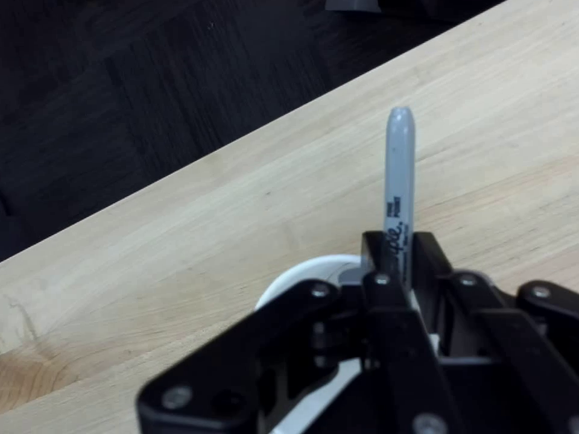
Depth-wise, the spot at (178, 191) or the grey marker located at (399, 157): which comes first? the grey marker located at (399, 157)
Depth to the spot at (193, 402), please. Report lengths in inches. 3.3 inches
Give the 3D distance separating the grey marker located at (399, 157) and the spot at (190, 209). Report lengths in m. 0.191 meters
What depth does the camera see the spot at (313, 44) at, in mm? 1188 millimeters
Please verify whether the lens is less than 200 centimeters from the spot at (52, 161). yes
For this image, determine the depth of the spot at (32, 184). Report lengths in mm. 1451 millimeters
